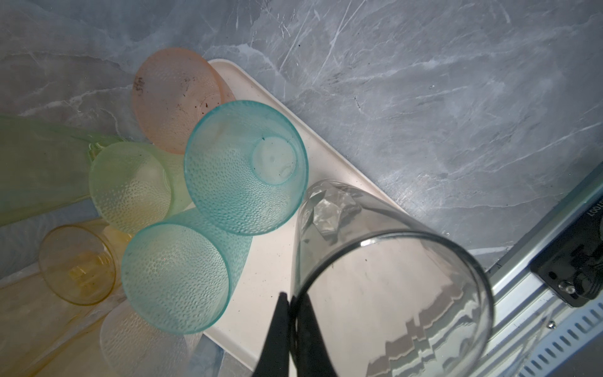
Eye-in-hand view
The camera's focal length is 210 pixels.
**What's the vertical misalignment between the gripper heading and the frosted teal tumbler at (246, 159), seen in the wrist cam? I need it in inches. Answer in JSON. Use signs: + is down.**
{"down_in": -1.6}

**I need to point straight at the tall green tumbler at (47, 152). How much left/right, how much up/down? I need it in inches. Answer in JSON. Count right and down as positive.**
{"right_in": -7.4, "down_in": -1.4}

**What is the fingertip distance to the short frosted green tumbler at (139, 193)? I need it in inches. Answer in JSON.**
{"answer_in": 6.3}

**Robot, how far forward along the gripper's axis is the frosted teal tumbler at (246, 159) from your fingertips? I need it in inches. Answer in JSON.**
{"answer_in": 2.6}

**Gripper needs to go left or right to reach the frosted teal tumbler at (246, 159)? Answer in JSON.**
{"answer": "left"}

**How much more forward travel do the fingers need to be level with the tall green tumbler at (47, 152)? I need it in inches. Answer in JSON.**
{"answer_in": 3.8}

